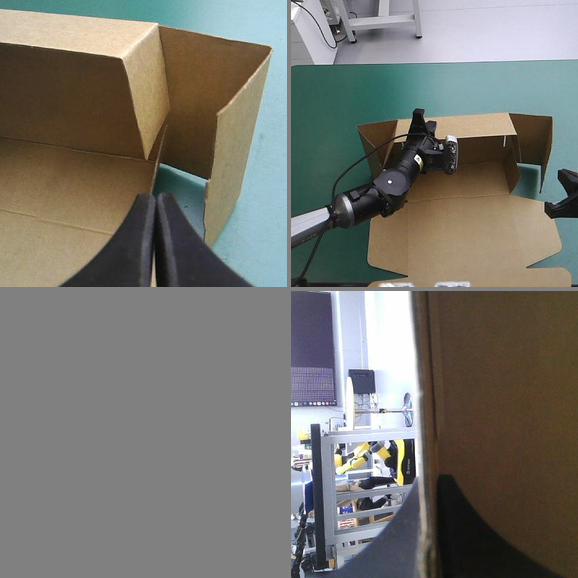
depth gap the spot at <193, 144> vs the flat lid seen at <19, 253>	2.2 inches.
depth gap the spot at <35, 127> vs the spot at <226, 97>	1.9 inches.
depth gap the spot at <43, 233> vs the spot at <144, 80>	1.8 inches.
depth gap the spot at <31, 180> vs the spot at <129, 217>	10.1 inches.
